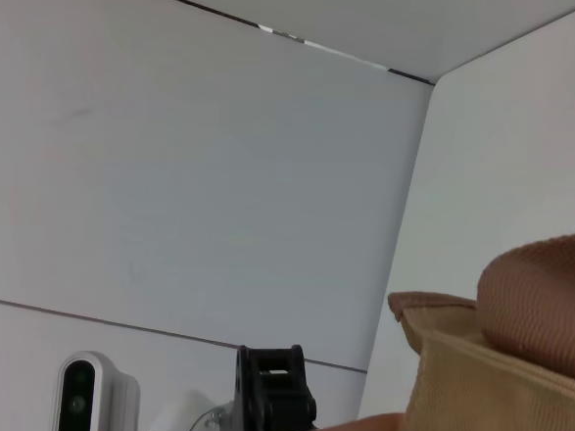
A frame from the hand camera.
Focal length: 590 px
### From the viewpoint of this shot, is the point at x=21, y=83 under 500 mm away?
no

### From the viewpoint of this shot, is the point at x=251, y=229 under 1000 mm away?
yes

### From the viewpoint of this shot, is the point at x=161, y=168 under 1100 mm away?
yes

### From the viewpoint of this shot, is the point at x=490, y=170 under 1400 mm away?
yes

### From the viewpoint of this shot, is the point at x=109, y=48 under 300 mm away?
no

